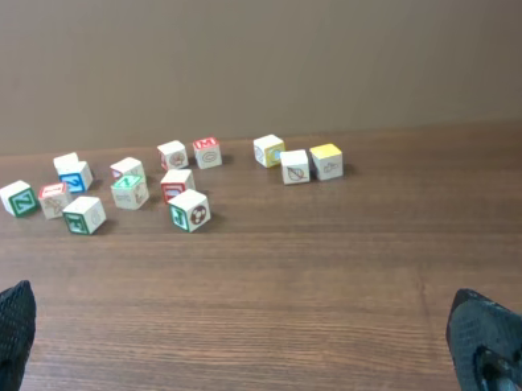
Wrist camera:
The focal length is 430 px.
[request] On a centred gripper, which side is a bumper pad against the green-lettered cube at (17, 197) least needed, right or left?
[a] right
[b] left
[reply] a
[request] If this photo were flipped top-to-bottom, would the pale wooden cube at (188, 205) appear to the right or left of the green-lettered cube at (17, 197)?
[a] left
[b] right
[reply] b
